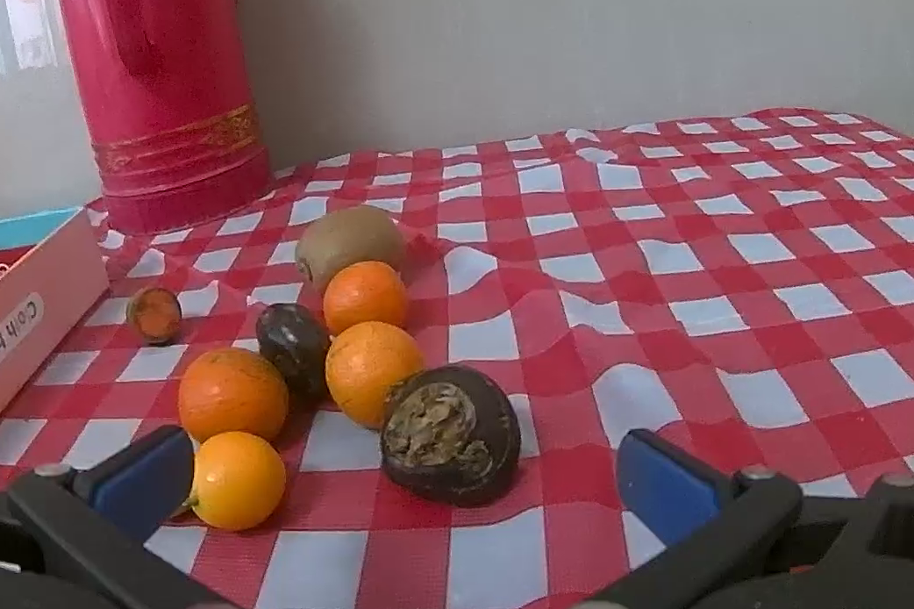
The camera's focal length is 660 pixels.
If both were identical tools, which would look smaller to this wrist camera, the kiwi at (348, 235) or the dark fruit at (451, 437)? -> The kiwi
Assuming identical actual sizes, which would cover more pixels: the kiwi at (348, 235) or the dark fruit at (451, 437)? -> The dark fruit
